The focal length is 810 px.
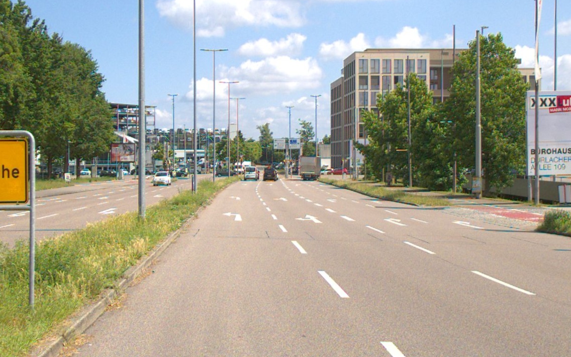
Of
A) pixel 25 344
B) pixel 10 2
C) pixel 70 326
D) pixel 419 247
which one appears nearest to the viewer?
pixel 25 344

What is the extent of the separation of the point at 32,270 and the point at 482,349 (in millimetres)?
5244

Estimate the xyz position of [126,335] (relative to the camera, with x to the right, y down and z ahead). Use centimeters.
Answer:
(-147, 139, 747)

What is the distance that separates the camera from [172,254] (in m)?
15.4

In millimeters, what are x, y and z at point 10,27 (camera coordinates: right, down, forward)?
(-19384, -10127, 56568)

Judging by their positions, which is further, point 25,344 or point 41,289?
point 41,289

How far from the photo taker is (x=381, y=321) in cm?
873

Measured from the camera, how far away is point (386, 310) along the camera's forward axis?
929 centimetres

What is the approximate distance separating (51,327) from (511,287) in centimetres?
708

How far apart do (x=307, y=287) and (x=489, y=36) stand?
146 feet

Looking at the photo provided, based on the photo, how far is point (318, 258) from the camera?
15199mm

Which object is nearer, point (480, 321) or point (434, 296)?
point (480, 321)

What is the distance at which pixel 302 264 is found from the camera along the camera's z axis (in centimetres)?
1427

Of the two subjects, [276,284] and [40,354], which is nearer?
[40,354]

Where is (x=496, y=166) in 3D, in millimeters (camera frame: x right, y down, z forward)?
(13507, -711, 52611)

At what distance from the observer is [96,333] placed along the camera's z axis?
24.8 ft

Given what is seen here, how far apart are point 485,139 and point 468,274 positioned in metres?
38.7

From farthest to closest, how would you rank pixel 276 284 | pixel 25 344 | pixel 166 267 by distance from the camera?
pixel 166 267 → pixel 276 284 → pixel 25 344

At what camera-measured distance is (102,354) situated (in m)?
6.62

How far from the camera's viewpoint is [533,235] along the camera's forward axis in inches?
933

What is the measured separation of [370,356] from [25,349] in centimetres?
275

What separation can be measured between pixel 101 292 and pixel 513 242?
13772 millimetres

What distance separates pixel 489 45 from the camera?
5289 cm
